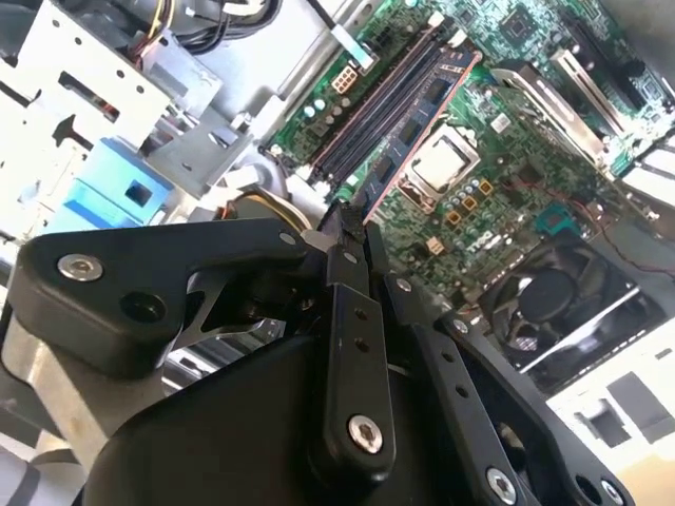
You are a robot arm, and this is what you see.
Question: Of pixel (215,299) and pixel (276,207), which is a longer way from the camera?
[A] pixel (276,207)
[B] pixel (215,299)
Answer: [A]

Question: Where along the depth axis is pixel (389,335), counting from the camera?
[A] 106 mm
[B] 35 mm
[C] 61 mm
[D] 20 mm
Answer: [A]

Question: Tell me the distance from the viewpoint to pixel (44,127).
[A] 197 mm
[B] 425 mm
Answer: [A]

